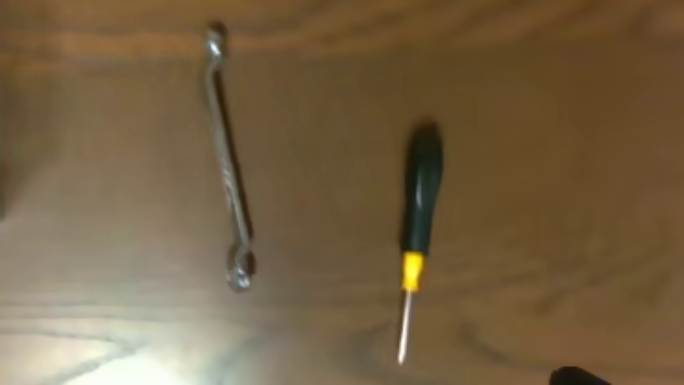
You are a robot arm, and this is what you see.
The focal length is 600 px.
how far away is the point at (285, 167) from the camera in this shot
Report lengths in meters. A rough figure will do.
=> Around 0.39 m
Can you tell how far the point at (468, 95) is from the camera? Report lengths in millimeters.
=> Around 404 mm
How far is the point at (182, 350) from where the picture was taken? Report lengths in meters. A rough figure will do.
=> Around 0.39 m
